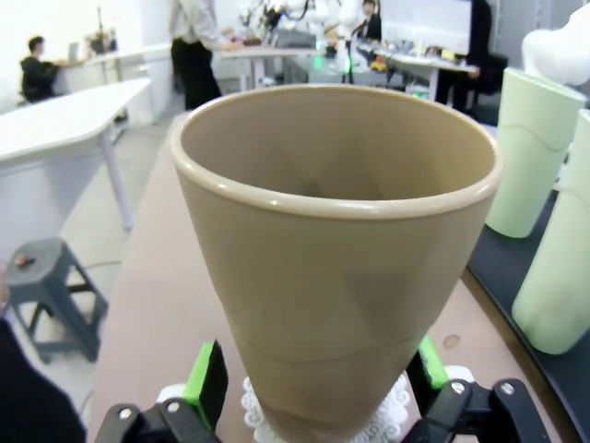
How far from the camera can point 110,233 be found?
1.648 metres

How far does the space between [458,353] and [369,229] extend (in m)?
0.197

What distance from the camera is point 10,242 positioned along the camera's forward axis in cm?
149.5

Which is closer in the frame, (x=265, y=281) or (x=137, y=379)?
(x=265, y=281)

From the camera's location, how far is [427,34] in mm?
1741

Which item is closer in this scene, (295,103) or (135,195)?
(295,103)

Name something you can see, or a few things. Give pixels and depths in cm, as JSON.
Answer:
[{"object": "lacy white coaster", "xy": [398, 407], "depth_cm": 17.0}]

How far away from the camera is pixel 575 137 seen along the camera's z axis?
14.1cm

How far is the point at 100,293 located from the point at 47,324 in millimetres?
295

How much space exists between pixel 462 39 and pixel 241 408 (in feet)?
7.125

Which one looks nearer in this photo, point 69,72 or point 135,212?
point 135,212

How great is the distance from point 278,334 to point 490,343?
20.0 cm

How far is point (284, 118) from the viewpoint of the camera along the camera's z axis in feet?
0.389

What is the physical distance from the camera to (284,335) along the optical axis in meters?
0.074

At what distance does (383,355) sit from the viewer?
3.11 inches

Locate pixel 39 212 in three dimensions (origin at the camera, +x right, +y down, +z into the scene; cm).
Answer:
(-170.1, -9.4, 177.9)

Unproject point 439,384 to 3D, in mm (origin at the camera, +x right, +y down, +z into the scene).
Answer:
(47, 51, 94)

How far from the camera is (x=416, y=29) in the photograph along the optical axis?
1759 millimetres
